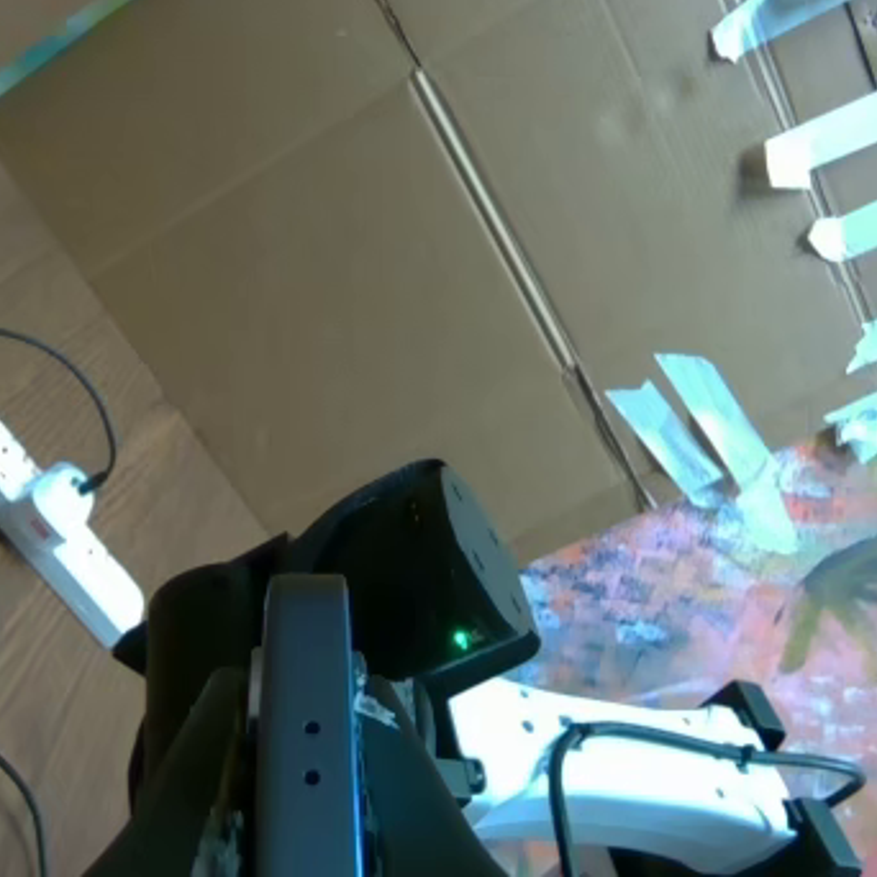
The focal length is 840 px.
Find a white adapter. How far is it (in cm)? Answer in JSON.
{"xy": [32, 496], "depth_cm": 61.3}
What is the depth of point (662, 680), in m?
1.144
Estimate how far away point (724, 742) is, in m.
0.379
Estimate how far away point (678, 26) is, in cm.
82.5
